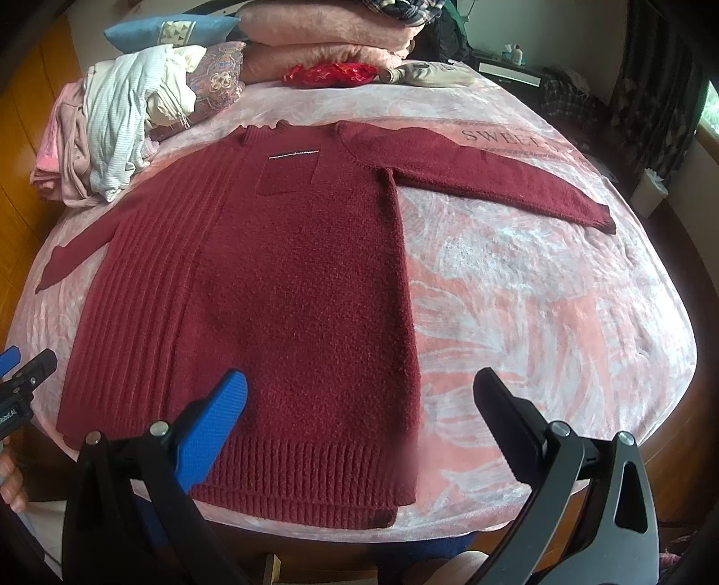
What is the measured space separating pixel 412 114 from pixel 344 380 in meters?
0.536

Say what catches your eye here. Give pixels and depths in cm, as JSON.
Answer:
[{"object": "dark red knit sweater", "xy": [269, 279], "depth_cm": 27.8}, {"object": "pink bedspread", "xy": [539, 315], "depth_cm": 24.6}]

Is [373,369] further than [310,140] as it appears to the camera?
No

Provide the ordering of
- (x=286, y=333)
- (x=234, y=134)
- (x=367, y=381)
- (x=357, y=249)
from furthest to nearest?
(x=234, y=134)
(x=357, y=249)
(x=286, y=333)
(x=367, y=381)

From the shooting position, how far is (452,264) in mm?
281

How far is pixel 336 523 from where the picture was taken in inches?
6.29

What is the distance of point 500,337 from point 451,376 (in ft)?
0.211

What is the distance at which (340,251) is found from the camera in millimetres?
286

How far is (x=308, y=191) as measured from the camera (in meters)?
0.346

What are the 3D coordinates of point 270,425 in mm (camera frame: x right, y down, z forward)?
(-74, 106, 200)

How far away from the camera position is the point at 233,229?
1.056 ft

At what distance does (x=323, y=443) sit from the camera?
19.1 centimetres

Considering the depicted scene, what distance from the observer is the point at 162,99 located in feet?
1.313

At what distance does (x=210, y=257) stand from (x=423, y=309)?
0.251 meters

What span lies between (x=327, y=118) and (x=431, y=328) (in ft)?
1.613

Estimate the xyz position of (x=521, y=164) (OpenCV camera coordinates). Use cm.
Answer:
(28.2, -23.0, 38.5)

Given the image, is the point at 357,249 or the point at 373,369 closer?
the point at 373,369

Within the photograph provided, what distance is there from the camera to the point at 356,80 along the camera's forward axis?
607 mm
